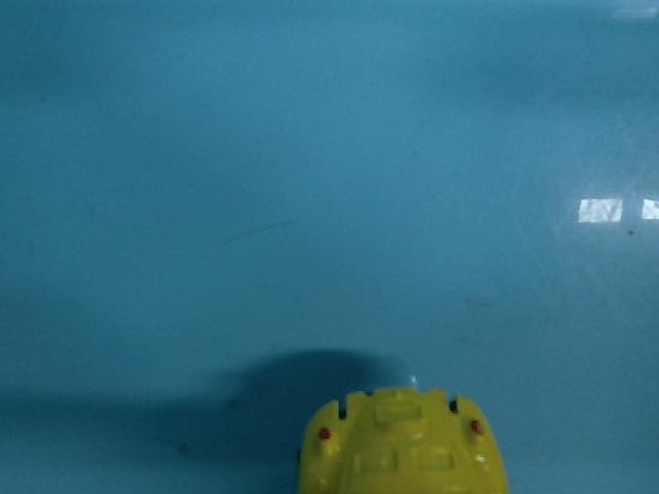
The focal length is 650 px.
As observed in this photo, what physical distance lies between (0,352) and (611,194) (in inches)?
6.38

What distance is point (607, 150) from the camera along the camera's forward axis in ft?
0.542

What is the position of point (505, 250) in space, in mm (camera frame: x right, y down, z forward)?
(46, 1, 169)

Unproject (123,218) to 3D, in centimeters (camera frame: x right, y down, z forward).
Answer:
(-5.1, -0.7, 16.3)

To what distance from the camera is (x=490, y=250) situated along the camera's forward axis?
0.169 m

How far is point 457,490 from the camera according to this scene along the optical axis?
4.86 inches

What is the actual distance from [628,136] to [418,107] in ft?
0.179

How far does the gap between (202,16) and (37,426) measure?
11.3 cm

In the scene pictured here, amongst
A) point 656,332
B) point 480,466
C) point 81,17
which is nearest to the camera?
point 480,466

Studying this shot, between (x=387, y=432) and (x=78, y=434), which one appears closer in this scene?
(x=387, y=432)

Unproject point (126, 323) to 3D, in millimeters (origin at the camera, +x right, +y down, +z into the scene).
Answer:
(-52, 20, 168)

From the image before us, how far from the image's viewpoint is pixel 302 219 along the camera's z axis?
0.165m

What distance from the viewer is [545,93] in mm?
162

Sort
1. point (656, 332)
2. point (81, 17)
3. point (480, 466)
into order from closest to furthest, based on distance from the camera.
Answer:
point (480, 466) → point (81, 17) → point (656, 332)

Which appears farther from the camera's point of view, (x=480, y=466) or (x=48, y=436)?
(x=48, y=436)

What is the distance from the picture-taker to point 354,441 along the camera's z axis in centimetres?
13.6

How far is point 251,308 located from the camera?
0.555 ft

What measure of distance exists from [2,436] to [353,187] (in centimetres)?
11.3

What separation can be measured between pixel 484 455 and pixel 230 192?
0.085 metres

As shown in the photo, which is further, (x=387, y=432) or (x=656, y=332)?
(x=656, y=332)

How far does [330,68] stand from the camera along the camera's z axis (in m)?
0.159

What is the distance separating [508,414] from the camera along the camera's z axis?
0.178m

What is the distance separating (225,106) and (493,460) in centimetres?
10.2
